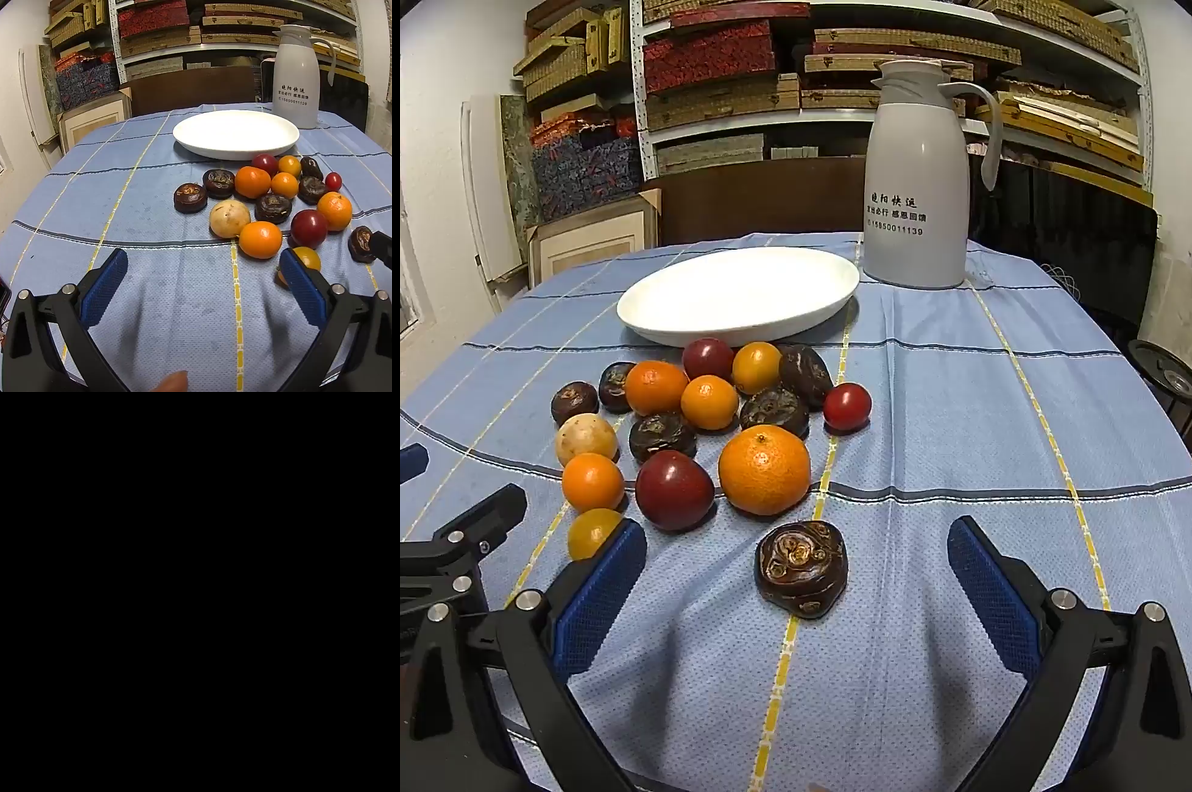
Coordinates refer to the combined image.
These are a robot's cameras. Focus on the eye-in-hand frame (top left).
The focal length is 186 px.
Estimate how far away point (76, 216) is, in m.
0.24
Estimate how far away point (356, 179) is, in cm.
24.4
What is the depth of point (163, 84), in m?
1.03
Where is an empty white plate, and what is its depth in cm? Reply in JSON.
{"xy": [236, 135], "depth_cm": 38.5}
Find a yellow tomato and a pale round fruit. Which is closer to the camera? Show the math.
Yellow tomato: at (307, 258), depth ≈ 12.7 cm
Pale round fruit: at (229, 218), depth ≈ 17.6 cm
Depths: 12.7 < 17.6
Answer: yellow tomato
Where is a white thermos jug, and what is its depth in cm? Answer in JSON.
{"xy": [296, 78], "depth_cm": 35.0}
